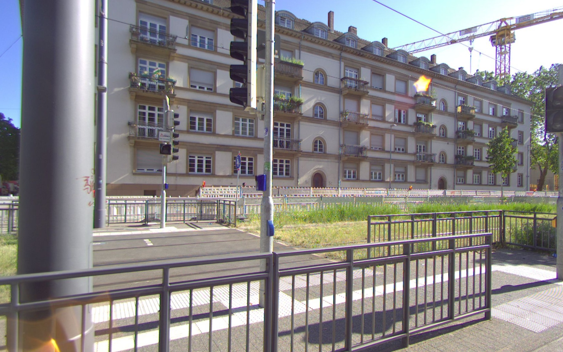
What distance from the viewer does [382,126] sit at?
111ft

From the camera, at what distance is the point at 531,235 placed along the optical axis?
298 inches

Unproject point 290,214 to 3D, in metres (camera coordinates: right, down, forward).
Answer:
(0.43, 1.65, 14.08)

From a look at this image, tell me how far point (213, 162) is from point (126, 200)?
11523 millimetres

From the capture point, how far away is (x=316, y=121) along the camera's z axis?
29897 millimetres

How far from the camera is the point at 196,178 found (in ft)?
80.4

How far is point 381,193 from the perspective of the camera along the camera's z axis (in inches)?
729

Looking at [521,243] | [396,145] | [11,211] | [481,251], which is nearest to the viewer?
[11,211]

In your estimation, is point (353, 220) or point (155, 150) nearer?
point (353, 220)

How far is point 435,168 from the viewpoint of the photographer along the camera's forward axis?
1505 inches

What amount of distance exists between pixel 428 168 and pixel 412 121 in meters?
6.01

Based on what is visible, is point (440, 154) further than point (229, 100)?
Yes

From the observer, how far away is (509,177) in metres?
46.5

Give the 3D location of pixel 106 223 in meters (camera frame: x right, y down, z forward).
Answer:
(-6.43, 1.66, 11.64)

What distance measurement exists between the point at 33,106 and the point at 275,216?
1222 centimetres

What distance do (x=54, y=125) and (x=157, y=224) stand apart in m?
10.6

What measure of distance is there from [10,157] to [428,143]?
135ft

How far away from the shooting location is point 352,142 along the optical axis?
32197 mm

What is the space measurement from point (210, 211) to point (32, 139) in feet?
39.9

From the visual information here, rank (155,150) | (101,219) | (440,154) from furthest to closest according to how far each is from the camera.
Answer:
(440,154), (155,150), (101,219)

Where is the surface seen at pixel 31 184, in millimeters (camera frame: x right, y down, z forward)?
(-1304, 43, 1671)

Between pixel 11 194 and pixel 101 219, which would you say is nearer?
pixel 11 194

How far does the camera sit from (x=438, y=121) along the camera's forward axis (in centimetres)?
3875
